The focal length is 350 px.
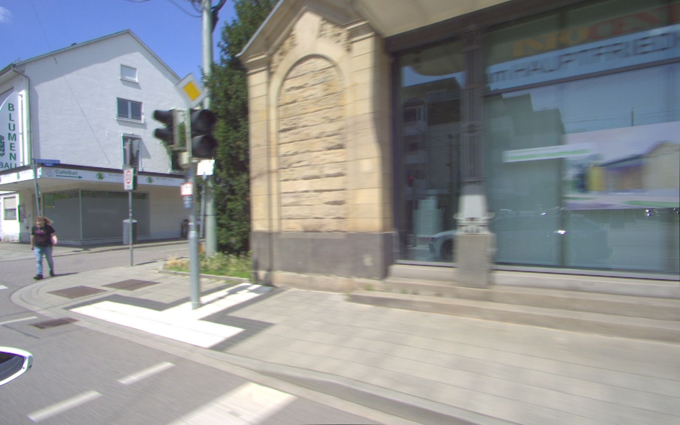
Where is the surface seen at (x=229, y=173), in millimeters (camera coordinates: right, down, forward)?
(-2792, -1095, 8746)

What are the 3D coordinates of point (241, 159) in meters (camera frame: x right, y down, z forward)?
(-2.47, -1.42, 8.66)

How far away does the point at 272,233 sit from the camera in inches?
268

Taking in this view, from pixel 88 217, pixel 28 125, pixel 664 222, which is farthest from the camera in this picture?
pixel 28 125

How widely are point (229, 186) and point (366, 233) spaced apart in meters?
4.67

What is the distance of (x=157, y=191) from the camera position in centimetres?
2075

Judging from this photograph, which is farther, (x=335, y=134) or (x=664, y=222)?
(x=335, y=134)

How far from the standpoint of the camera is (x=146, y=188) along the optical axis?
20.2 metres

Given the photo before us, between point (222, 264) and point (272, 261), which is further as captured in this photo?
point (222, 264)

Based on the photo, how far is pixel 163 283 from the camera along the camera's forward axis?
24.2 ft

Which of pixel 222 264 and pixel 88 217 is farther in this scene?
pixel 88 217

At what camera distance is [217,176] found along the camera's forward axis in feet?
29.7

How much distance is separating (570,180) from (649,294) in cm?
160

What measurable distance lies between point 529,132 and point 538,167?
53 cm

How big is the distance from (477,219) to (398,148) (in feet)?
6.12

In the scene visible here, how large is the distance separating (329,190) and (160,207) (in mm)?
18124

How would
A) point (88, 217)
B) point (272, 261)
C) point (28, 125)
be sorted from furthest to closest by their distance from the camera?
point (28, 125) → point (88, 217) → point (272, 261)

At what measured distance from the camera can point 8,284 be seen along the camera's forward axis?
7.97m

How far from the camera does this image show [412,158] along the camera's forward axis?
34.0 feet

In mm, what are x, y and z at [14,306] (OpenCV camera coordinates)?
(-5816, 1495, 6210)

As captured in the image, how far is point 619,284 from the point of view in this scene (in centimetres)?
427

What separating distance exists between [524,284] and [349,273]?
2654 mm

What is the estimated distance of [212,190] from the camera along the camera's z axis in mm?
9031
